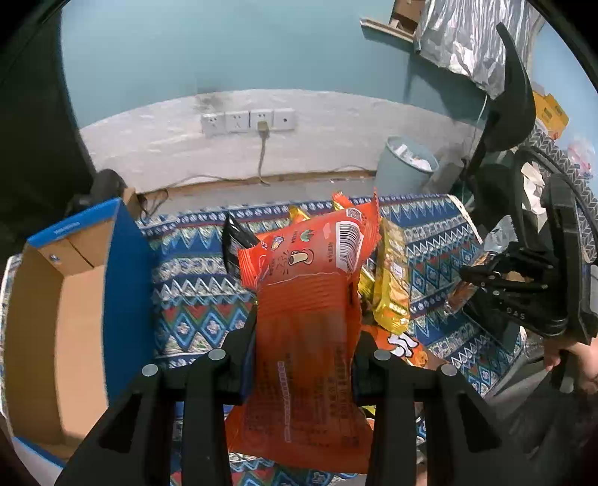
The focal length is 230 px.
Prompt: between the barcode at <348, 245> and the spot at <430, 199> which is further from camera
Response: The spot at <430, 199>

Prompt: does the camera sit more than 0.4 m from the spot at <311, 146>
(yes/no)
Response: Yes

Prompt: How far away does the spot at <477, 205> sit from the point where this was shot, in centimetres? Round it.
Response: 45 cm

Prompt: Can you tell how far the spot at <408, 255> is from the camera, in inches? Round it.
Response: 15 in

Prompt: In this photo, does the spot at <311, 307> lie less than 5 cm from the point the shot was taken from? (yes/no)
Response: No

